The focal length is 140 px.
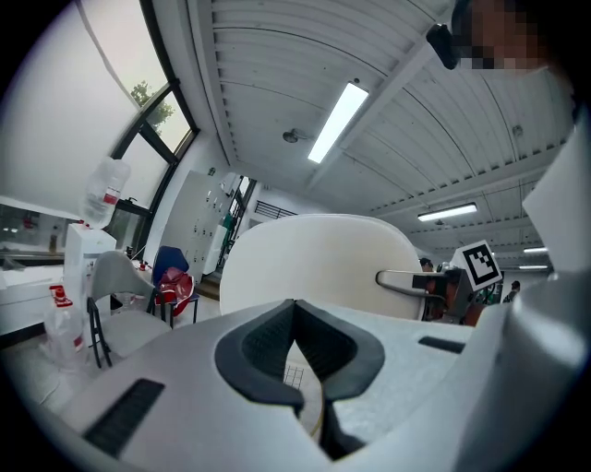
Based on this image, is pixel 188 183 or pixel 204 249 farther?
pixel 204 249

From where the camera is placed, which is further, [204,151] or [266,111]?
[204,151]

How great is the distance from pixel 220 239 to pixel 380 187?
3.41 metres

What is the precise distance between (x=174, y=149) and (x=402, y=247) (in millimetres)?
2551

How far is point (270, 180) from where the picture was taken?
3.12 m

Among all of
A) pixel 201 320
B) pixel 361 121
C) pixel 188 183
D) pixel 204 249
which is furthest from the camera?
pixel 204 249

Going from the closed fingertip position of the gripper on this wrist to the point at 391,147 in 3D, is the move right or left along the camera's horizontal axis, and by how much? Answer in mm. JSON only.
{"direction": "right", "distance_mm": 1333}

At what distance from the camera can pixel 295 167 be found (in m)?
2.71

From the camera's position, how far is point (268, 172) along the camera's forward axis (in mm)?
3101

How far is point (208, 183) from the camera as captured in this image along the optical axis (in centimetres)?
168.0

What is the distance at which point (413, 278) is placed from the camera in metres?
0.15

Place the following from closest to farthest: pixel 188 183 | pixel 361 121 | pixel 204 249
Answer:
1. pixel 361 121
2. pixel 188 183
3. pixel 204 249

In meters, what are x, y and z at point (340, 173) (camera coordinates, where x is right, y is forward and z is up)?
(0.888, 2.497, 1.141)

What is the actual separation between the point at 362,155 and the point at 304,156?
3.268ft

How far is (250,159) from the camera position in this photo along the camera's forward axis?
2.84m

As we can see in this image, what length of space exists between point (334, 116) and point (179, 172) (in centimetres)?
210.9

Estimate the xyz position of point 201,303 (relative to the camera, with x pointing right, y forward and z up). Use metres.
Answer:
(-1.402, 1.765, -1.082)

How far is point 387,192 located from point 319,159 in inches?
68.67

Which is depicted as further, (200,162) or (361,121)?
(200,162)

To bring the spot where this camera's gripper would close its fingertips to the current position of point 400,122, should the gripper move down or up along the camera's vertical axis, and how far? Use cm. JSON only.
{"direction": "up", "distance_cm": 133.8}

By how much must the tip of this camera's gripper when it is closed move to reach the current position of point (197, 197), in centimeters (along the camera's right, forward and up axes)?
(-130.7, 151.9, 52.7)

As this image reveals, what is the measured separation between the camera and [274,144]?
2.20 metres

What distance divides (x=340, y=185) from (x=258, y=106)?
7.121ft

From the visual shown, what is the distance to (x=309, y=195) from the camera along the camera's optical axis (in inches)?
130.87

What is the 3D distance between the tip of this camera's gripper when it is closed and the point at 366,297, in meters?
0.14

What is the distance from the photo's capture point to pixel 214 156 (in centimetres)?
213.6

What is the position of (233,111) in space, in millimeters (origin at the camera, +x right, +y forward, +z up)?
(-910, 1593, 1828)
